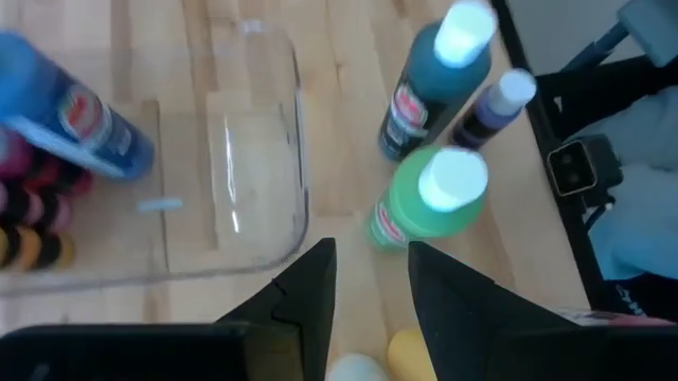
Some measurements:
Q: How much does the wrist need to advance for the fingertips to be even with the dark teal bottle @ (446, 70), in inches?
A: 4.5
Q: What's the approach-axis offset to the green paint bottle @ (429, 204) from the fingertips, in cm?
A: 6.5
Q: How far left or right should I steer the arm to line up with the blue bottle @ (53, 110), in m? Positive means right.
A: -0.184
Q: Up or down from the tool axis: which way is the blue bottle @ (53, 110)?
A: up
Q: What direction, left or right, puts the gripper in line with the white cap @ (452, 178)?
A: right
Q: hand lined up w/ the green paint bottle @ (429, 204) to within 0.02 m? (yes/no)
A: no
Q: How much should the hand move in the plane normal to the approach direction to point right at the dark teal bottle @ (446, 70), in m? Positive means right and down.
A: (+0.050, -0.055)
